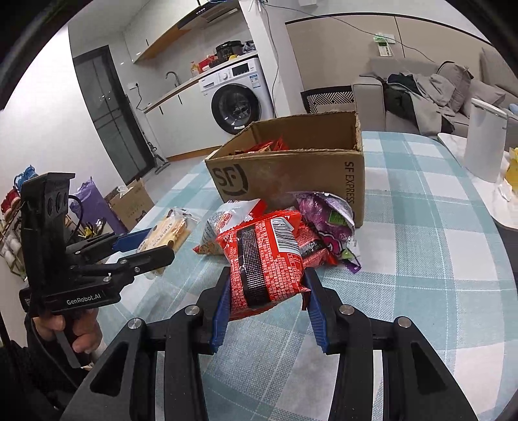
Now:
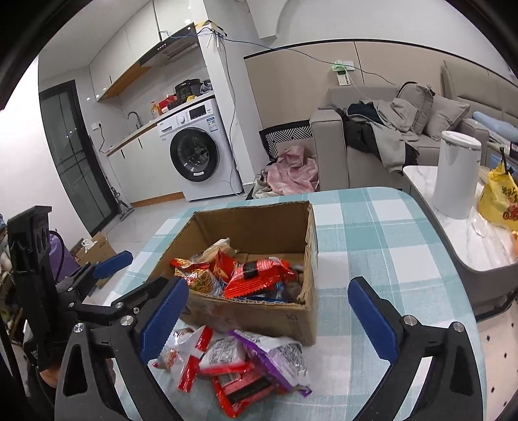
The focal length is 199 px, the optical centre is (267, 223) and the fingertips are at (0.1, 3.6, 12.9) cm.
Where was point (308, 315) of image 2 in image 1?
[363, 166]
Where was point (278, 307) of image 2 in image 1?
[338, 152]
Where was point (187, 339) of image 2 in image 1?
[242, 206]
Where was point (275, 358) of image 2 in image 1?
[334, 204]
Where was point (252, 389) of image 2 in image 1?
[305, 252]
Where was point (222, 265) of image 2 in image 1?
[279, 148]
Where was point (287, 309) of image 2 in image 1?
[346, 154]
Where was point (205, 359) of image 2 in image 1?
[258, 224]
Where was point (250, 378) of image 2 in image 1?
[303, 240]
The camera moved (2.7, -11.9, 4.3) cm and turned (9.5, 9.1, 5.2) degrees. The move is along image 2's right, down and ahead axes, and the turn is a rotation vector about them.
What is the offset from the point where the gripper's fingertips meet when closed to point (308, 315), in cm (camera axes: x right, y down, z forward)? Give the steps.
Same point in image 1: (363, 166)
Lens distortion: too large to triangulate
Depth by eye ≈ 16.5 cm
Right of the camera ≈ 3.7 cm
Down from the camera ≈ 8.4 cm
From the fingertips = (right, down, depth) − fingertips = (3.7, 8.4, 16.5) − (0.1, 3.6, 12.9) = (3.6, 4.8, 3.6) cm
Would the fingertips close on that exact spot? no
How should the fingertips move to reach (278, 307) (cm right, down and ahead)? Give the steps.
Same point in image 1: (338, 152)
Lens distortion: too large to triangulate
Depth by eye ≈ 16.5 cm
Right of the camera ≈ 0.9 cm
Down from the camera ≈ 7.4 cm
From the fingertips = (right, down, depth) − fingertips = (0.9, 7.4, 16.5) − (0.1, 3.6, 12.9) = (0.8, 3.8, 3.6) cm
Would the fingertips close on that exact spot? no
